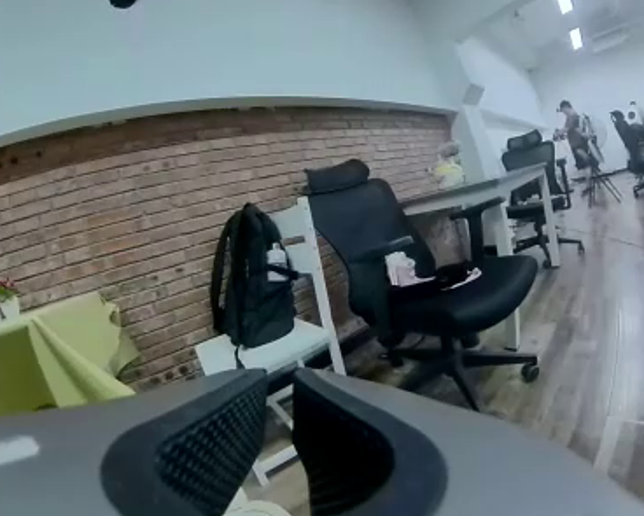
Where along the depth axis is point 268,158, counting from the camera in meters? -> 1.25 meters.
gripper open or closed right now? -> Slightly open, small gap between the fingers
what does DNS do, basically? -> Translates domain names into IP addresses
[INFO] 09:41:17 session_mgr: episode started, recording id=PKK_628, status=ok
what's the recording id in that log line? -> PKK_628
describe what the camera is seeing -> An office-like room with a brick wall, a black backpack on a white chair, a black office chair with some items on its seat, a table with a yellow-green cloth, and people in the far background.
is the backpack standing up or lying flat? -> It's standing upright, leaning against the back of the white chair.
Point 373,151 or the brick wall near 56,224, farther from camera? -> Point 373,151.
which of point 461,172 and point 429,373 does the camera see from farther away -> Point 461,172.
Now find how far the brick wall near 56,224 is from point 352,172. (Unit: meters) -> 1.34 meters.
